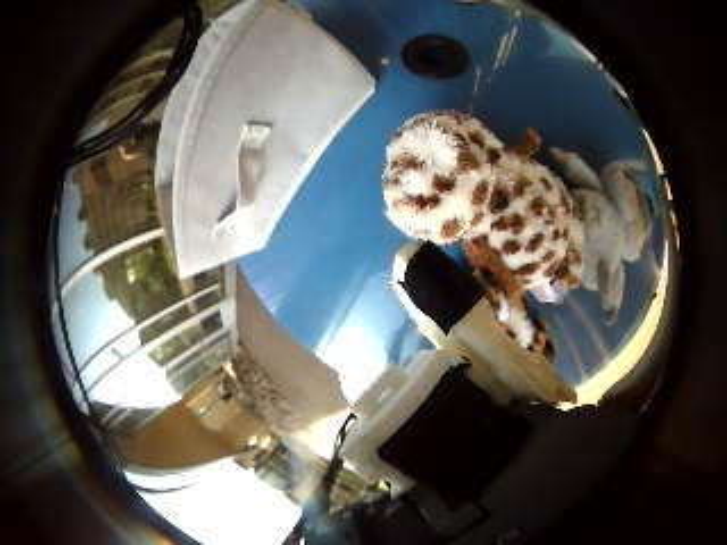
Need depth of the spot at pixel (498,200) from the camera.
About 72 millimeters from the camera.
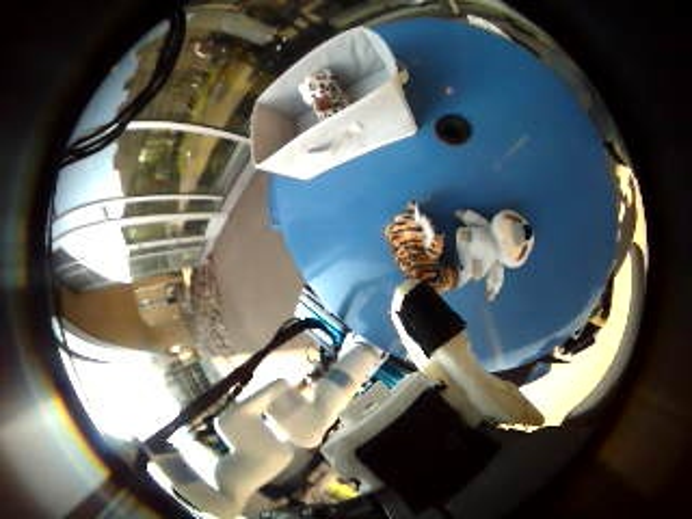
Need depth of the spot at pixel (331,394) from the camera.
About 311 millimeters from the camera.
